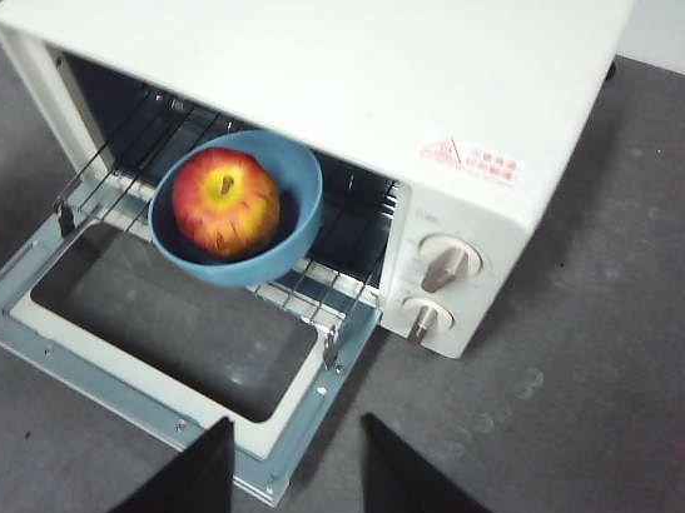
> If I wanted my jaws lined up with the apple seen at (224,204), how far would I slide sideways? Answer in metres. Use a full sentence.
To line the gripper up with the apple seen at (224,204), it needs to move 0.044 metres left.
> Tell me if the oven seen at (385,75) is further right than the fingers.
Yes
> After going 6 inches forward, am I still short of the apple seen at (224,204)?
Yes
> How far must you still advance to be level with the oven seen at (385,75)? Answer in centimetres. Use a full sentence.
The axial distance from the jaws to the oven seen at (385,75) is 23.6 centimetres.
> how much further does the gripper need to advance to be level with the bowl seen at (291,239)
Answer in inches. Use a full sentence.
Along the tool axis, the bowl seen at (291,239) sits beyond the tool tip by 9.0 inches.
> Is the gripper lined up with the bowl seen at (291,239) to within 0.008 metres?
No
